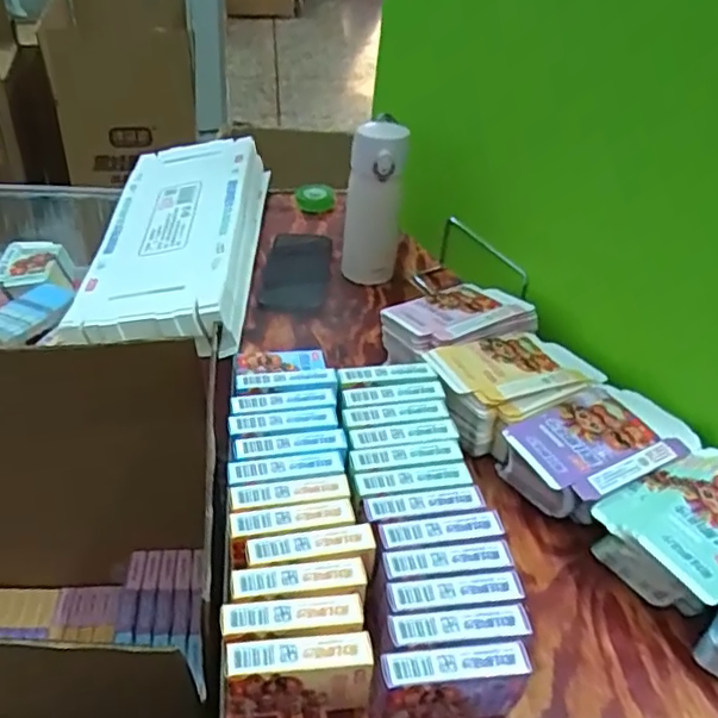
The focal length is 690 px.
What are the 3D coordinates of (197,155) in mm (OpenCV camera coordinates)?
(-240, -302, 999)

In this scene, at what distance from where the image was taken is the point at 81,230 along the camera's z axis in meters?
1.108

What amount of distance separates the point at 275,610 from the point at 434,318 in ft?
1.143

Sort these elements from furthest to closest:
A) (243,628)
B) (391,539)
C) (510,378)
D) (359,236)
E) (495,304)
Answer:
(359,236) → (495,304) → (510,378) → (391,539) → (243,628)

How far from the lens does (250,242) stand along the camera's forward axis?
0.864 metres

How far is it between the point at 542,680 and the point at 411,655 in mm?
124

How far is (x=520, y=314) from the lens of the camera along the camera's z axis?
2.377 ft

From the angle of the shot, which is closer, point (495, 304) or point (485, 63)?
point (495, 304)

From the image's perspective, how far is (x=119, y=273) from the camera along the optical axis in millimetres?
813

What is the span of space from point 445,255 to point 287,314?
226 millimetres

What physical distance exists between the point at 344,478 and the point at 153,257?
0.433 metres

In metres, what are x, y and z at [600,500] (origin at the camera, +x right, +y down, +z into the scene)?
(0.190, 0.112, 0.564)

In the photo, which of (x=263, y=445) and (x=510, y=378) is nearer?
(x=263, y=445)

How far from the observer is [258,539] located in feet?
1.603

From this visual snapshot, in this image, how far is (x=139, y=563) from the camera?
3.271ft

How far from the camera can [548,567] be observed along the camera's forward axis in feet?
1.877

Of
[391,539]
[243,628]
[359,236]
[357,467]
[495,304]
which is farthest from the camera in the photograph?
[359,236]

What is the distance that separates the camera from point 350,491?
0.531 m

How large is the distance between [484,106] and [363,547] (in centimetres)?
71.8

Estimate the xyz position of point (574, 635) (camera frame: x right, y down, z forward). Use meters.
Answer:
(0.159, 0.206, 0.528)

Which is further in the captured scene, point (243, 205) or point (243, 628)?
point (243, 205)

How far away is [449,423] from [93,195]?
29.33 inches

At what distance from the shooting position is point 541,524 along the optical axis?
0.600m
